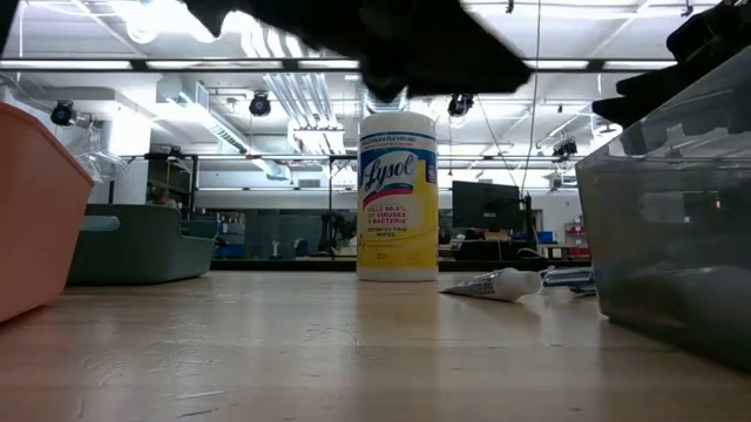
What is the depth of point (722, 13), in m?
0.349
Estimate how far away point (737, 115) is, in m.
0.340
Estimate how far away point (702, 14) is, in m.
0.358
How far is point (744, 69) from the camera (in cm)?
31.0
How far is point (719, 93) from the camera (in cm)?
31.5
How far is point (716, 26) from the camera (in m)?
0.354
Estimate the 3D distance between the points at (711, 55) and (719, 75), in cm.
2.1
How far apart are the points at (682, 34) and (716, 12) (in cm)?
3.0
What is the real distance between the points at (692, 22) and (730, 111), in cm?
9.8
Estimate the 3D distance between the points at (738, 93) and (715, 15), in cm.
9.6
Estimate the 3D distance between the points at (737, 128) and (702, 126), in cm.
4.2
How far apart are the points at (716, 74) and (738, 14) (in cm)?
7.0
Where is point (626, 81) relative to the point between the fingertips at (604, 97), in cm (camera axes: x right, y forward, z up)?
0.5, -2.4, 0.8
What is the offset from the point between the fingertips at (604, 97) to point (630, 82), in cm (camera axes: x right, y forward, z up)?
0.8, -2.6, 0.6
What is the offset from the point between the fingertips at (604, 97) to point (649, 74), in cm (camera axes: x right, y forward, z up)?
2.2, -2.9, 1.2
